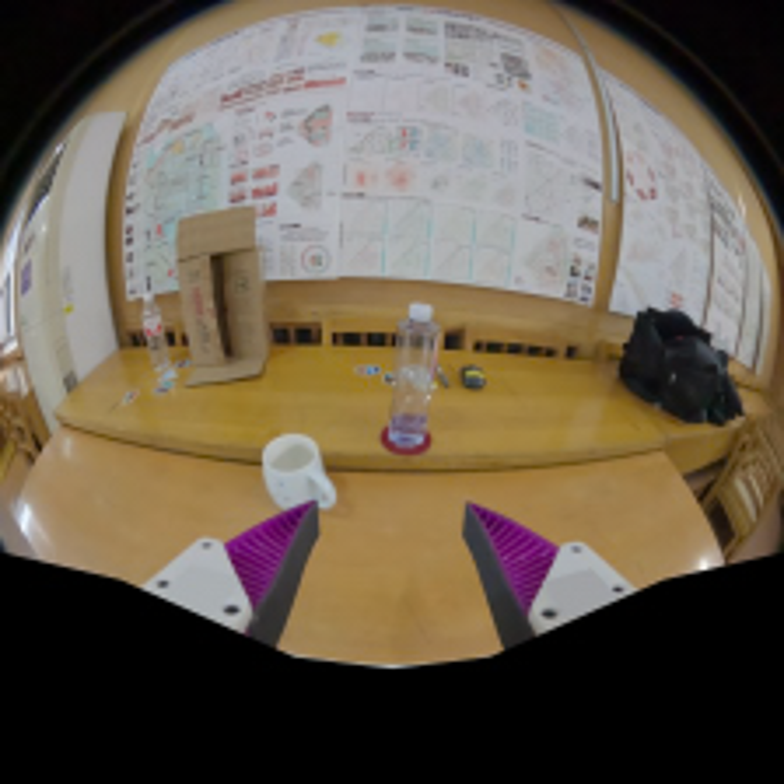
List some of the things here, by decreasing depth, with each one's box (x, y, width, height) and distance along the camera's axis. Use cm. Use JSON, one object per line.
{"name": "wooden chair", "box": [595, 340, 31, 20], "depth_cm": 93.0}
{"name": "wooden chair", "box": [270, 322, 52, 24], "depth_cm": 91.5}
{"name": "wooden chair", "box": [466, 326, 112, 31], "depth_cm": 90.3}
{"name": "wooden chair", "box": [322, 315, 77, 31], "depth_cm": 88.7}
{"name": "tape measure", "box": [462, 364, 24, 24], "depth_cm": 69.1}
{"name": "cardboard box", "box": [178, 206, 92, 179], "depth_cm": 65.7}
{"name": "clear plastic bottle", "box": [144, 294, 28, 77], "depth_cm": 63.9}
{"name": "white mug", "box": [262, 434, 74, 74], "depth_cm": 45.4}
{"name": "clear plastic bottle", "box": [388, 304, 53, 144], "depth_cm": 41.6}

